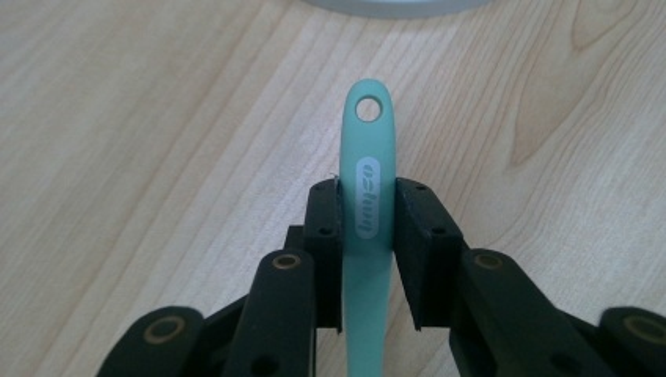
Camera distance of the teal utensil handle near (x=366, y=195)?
I'd say 10.1 cm.

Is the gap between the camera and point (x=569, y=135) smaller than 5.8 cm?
no

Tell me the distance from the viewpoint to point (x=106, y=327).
It's about 15.2 cm away.

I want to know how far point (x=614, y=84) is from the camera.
It's about 14.1 cm away.

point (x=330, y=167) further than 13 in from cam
no

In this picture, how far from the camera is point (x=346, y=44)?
Roughly 15.0 cm from the viewpoint.

